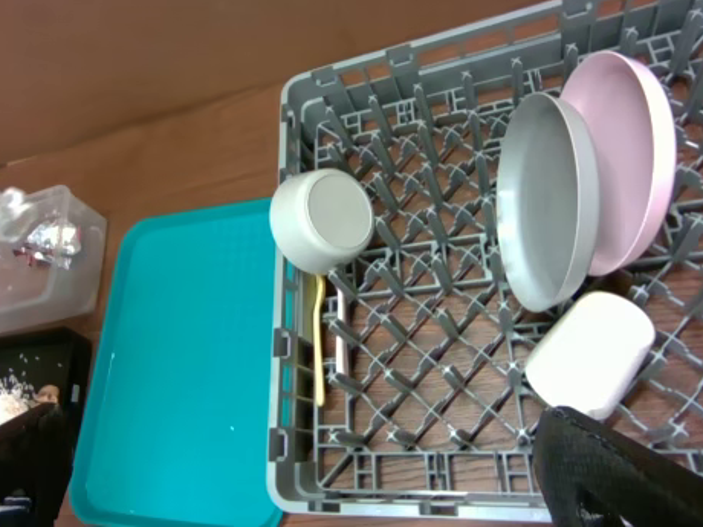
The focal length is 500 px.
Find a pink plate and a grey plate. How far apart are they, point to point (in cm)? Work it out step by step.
Pink plate: at (615, 92), depth ≈ 40.0 cm
Grey plate: at (546, 168), depth ≈ 43.8 cm
Difference across the image ≈ 6.8 cm
Depth difference = 43.8 - 40.0 = 3.8 cm
Straight-line distance = sqrt(difference across the image^2 + depth difference^2) = sqrt(6.8^2 + 3.8^2) = 7.8 cm
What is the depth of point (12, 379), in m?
0.75
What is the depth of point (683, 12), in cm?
51.9
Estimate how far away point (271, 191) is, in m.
0.70
